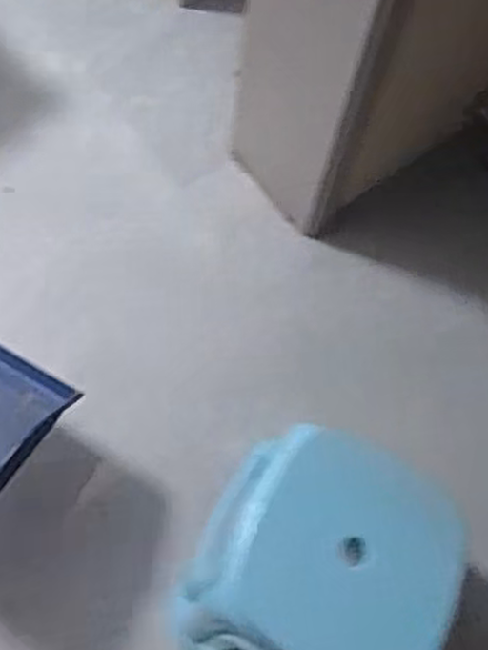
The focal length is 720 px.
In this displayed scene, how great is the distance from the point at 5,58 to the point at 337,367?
86.4 cm

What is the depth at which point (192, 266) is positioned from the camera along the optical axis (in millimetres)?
1347

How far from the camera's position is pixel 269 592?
904mm

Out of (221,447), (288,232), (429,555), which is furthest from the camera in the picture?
(288,232)

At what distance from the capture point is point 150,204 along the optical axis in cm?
140.1

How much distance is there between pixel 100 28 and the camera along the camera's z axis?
156.8cm

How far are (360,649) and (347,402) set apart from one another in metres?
0.416

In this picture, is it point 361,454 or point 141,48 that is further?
point 141,48

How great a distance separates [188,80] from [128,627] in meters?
0.987

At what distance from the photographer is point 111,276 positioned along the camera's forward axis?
52.41 inches

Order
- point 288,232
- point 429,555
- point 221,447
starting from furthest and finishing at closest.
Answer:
point 288,232, point 221,447, point 429,555

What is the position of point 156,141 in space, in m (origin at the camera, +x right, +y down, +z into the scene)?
(-0.178, -0.375, 1.444)

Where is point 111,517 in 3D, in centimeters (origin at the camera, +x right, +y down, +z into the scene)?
(-21.4, 30.3, 128.6)

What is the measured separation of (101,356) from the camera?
4.087 ft

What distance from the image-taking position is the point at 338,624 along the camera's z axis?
0.871 m

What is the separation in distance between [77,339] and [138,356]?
0.110 m

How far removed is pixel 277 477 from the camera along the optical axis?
943 millimetres

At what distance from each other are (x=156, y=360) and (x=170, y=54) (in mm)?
679

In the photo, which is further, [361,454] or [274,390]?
[274,390]

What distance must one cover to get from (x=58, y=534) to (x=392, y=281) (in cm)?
70.1

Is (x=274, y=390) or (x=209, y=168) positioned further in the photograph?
(x=209, y=168)

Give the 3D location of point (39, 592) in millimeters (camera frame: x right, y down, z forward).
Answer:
(-301, 384, 1202)

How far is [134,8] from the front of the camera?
1574 mm
